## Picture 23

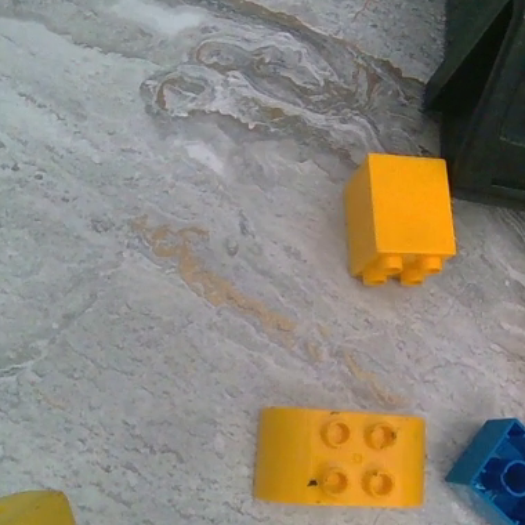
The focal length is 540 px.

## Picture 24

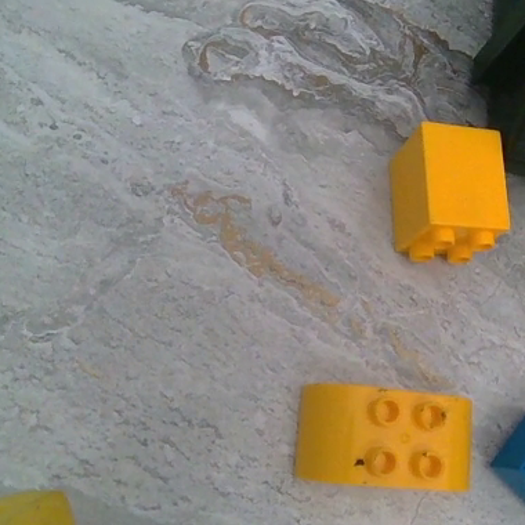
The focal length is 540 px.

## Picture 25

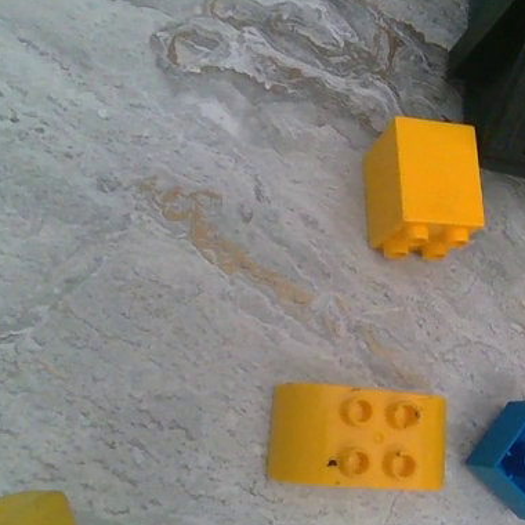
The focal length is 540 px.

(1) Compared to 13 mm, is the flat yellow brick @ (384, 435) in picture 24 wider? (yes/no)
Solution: Yes
